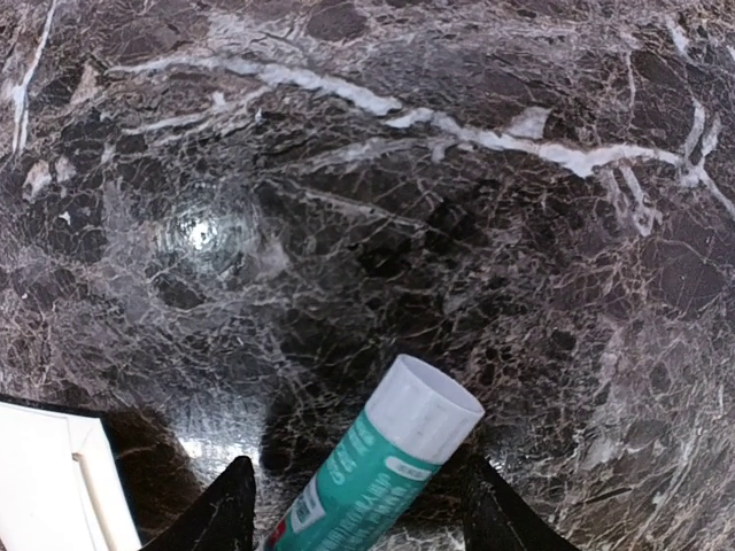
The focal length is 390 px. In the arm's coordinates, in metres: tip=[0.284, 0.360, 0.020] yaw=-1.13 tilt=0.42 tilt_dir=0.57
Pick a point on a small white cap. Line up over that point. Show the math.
Small white cap: pixel (419, 408)
Where the gripper would land: (358, 475)
Offset right in the picture ~ 0.014 m
Offset up in the picture ~ 0.027 m
Picture right, in the arm's axes = (cos(yaw), sin(yaw)) = (cos(-1.13), sin(-1.13)) = (0.427, -0.904)
Picture up, in the arm's axes = (-sin(yaw), cos(yaw)) = (0.904, 0.427)
Move = offset right * picture right + offset up * picture up = 0.014 * (0.427, -0.904) + 0.027 * (0.904, 0.427) = (0.030, -0.001) m
New position = tip + move = (0.284, 0.360) + (0.030, -0.001) = (0.314, 0.359) m
Distance to move = sqrt(0.030**2 + (-0.001)**2) = 0.030 m
Lined up before moving (within 0.02 m)? 0.030 >= 0.02, so no
